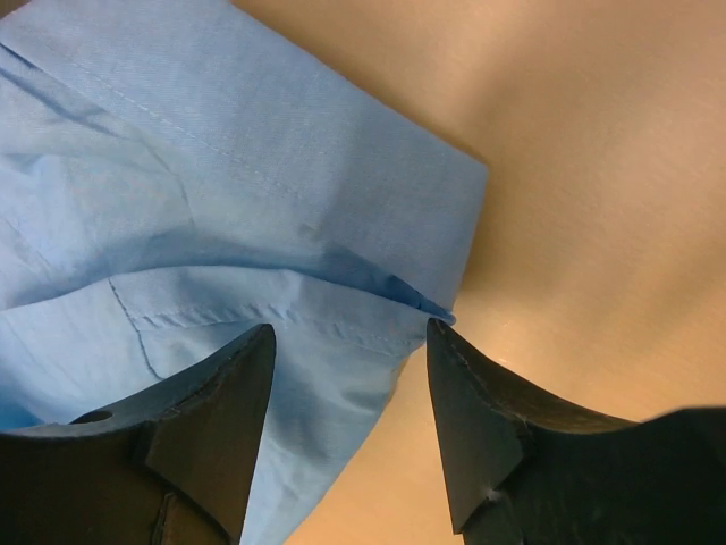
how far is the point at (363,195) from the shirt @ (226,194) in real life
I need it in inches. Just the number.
1.8
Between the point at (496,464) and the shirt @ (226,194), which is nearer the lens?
point at (496,464)
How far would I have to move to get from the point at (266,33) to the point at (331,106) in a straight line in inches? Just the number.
1.1
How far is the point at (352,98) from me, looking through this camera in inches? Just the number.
5.4
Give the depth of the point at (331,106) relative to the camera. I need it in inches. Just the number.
5.4
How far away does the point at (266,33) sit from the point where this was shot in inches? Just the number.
5.3
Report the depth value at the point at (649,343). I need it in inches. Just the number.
6.0
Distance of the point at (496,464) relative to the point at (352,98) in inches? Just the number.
4.3
